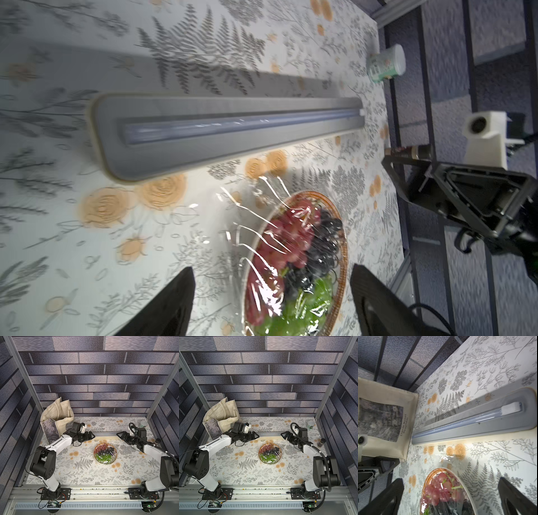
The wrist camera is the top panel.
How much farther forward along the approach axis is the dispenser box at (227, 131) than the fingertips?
Approximately 9 cm

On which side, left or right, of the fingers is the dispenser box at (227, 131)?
Left

